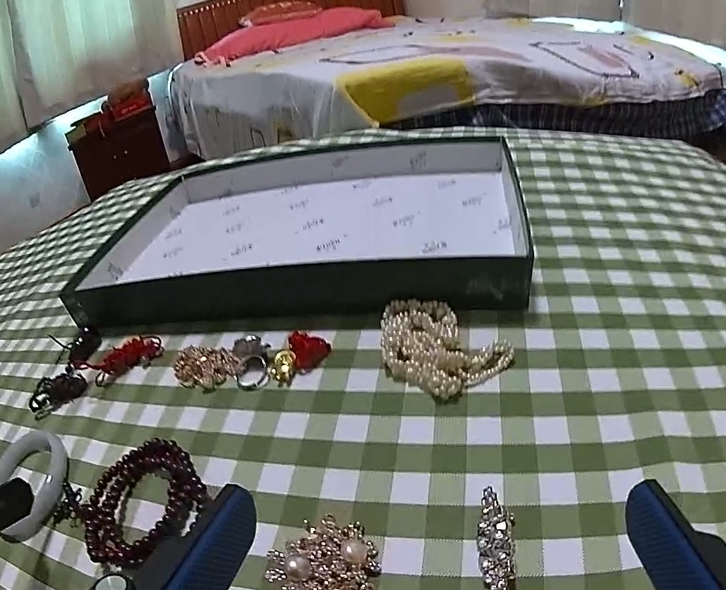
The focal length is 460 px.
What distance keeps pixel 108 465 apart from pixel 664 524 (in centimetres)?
24.1

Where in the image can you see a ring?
(250, 367)

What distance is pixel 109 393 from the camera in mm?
248

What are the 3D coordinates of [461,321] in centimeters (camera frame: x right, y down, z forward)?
(5.2, 1.4, 24.1)

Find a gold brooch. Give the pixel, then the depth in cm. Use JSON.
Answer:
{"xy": [327, 571], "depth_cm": 13.2}

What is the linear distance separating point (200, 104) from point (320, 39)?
0.81m

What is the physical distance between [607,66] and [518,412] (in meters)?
1.04

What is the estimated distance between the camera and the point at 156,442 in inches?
7.69

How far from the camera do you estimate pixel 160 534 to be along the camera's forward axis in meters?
0.16

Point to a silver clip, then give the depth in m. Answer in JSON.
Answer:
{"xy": [497, 543], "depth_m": 0.132}

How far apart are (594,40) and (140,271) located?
1.35 m

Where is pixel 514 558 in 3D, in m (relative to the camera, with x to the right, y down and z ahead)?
(0.049, 0.088, 0.129)

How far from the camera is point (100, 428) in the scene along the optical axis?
0.23 metres

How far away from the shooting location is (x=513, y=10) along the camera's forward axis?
178.4 cm

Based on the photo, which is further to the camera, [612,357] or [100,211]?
[100,211]

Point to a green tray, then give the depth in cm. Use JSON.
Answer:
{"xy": [303, 297], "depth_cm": 25.9}

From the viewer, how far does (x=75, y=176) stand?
85.07 inches

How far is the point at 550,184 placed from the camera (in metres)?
0.37

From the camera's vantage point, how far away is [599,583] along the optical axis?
0.12 metres

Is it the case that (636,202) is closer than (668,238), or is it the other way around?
(668,238)

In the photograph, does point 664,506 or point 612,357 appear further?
point 612,357
